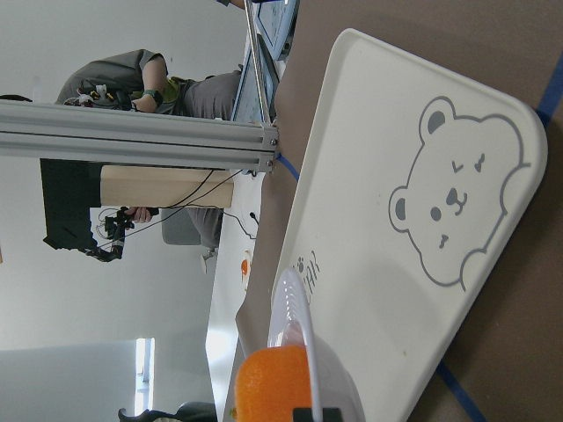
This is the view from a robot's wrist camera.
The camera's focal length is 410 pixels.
Which object, pixel (210, 238) or pixel (426, 319), has more distance to the camera? Answer in a sentence.
Answer:
Pixel (210, 238), it's more distant.
Estimate the distance from the camera to pixel (446, 171). Answer in inches. Tell me briefly.
Answer:
Around 10.6 inches.
I wonder if pixel (430, 21) is further away from the camera than pixel (271, 16). True or false?
Answer:
False.
